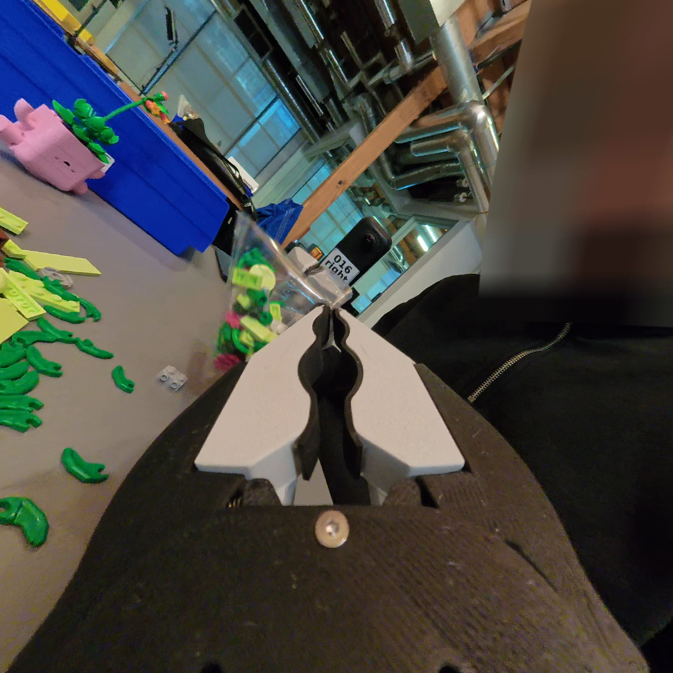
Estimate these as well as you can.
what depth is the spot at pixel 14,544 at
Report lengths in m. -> 0.087
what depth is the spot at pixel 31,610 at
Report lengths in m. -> 0.080
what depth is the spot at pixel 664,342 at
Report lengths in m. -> 0.232
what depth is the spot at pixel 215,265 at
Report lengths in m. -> 0.529
